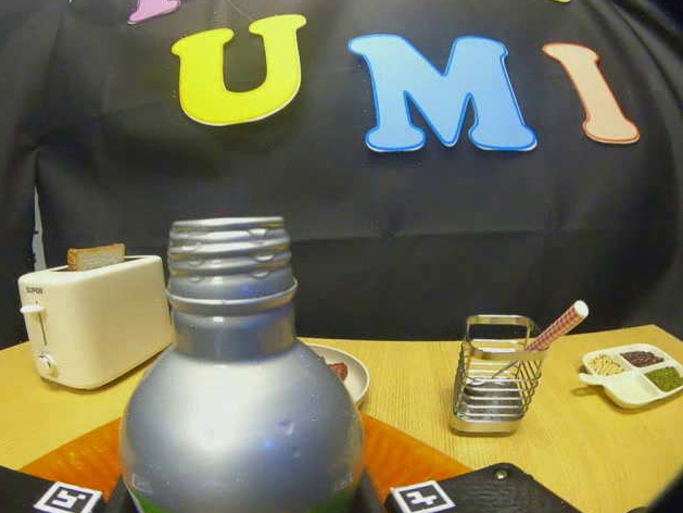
> the camera and the white toaster at 96,321 more than 58 cm apart? (Y/N)
N
> the camera and the silver bottle at 240,429 more than 10 cm apart? (Y/N)
N
> the camera and the spot at 443,397 more than 27 cm apart? (Y/N)
Y
> the camera and the spot at 501,158 more than 39 cm apart? (Y/N)
Y
